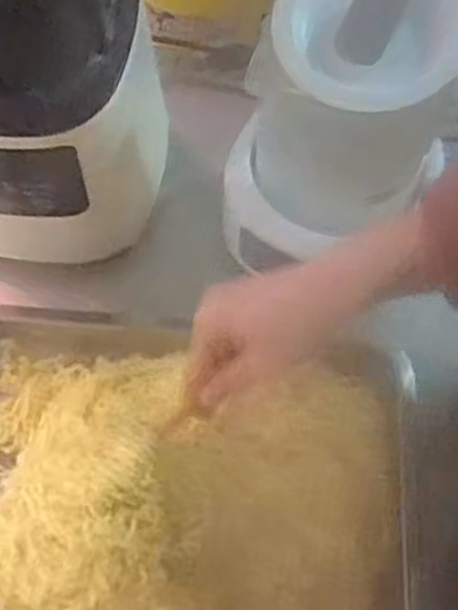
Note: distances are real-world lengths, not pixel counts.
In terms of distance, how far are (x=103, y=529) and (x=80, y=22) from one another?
1.004ft

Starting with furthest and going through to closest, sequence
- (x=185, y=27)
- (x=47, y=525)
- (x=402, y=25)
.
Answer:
(x=185, y=27) → (x=402, y=25) → (x=47, y=525)

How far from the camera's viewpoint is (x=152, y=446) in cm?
45.8

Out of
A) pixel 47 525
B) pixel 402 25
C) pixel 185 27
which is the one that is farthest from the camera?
pixel 185 27

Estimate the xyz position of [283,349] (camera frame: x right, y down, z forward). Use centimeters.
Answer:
(3.1, 2.6, 44.9)

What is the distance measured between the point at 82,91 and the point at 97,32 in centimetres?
3.9

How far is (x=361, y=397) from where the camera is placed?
1.864 feet

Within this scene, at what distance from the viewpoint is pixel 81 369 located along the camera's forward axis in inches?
23.81

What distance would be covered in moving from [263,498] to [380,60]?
0.960ft

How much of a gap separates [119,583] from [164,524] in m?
0.039

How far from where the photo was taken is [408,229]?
410mm

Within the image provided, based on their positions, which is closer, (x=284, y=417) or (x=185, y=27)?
(x=284, y=417)

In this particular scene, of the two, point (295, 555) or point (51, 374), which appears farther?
point (51, 374)

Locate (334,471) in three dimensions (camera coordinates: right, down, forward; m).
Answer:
(0.073, 0.114, 0.540)

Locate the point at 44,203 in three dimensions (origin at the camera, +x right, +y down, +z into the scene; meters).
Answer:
(-0.133, -0.073, 0.562)

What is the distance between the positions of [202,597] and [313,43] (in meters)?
0.339

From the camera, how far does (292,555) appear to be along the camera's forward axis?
1.675 ft

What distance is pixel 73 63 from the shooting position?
496mm

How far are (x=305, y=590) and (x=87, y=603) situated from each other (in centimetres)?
15.2

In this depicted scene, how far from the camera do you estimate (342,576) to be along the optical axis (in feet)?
1.692

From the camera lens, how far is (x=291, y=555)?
0.511 meters

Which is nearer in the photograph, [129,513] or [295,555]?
[129,513]

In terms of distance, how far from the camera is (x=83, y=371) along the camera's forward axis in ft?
1.984
